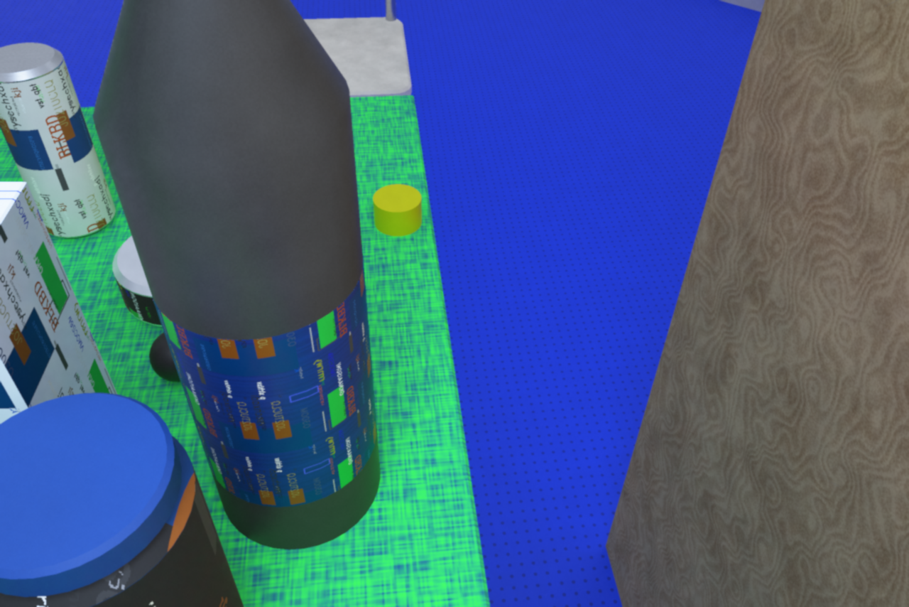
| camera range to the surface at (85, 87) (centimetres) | 269.1 |
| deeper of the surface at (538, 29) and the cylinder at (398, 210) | surface at (538, 29) |
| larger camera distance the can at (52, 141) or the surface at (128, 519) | can at (52, 141) |
